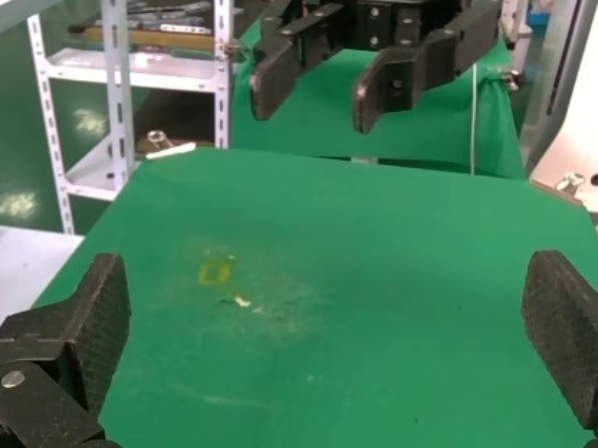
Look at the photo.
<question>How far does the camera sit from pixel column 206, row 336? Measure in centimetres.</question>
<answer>53.3 centimetres</answer>
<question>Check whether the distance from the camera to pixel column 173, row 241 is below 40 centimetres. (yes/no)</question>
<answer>No</answer>
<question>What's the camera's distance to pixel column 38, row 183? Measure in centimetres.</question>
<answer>211.0 centimetres</answer>
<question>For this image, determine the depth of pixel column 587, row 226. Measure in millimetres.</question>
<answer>715 millimetres</answer>
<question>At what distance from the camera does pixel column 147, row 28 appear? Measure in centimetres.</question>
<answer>134.3 centimetres</answer>
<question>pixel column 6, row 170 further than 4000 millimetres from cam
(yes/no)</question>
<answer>No</answer>
